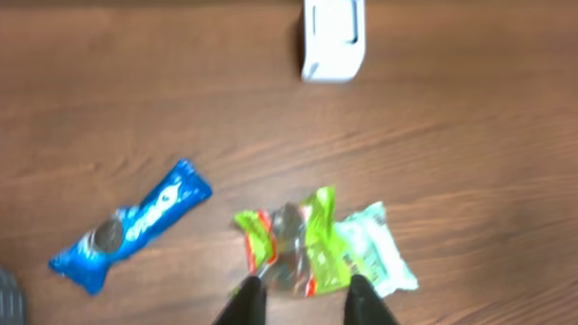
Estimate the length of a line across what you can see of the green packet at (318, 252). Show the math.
Real size: about 18.5 cm
Endpoints: (251, 272), (389, 232)
Size in the image = sqrt((389 - 251)^2 + (272 - 232)^2) = 144 px
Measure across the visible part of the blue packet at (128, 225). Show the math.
Real size: about 5.5 cm
Endpoints: (116, 210), (144, 245)
Size in the image = sqrt((144 - 116)^2 + (245 - 210)^2) = 45 px
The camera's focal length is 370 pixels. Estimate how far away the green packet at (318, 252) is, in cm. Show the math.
Depth = focal length * real size / size in the image = 370 * 18.5 / 144 = 47.5 cm
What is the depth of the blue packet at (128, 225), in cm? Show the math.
Depth = focal length * real size / size in the image = 370 * 5.5 / 45 = 45.2 cm
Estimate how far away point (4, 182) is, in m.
0.46
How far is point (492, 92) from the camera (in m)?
0.67
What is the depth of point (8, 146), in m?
0.47
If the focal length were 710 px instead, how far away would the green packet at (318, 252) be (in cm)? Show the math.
Depth = focal length * real size / size in the image = 710 * 18.5 / 144 = 91.2 cm
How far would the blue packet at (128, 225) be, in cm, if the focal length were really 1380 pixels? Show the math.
Depth = focal length * real size / size in the image = 1380 * 5.5 / 45 = 168.7 cm
